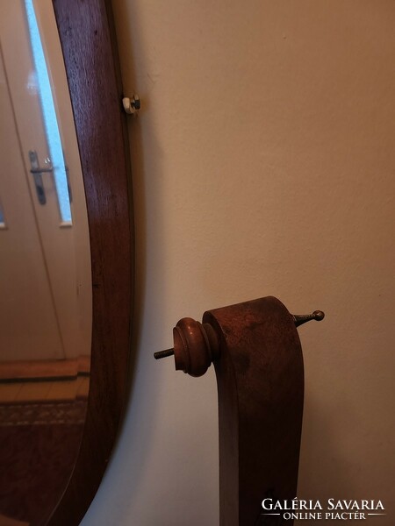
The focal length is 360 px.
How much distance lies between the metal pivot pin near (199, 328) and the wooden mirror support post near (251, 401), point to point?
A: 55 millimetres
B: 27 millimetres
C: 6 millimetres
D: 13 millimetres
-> A: 55 millimetres
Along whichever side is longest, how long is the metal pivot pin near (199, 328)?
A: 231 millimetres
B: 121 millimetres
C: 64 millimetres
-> B: 121 millimetres
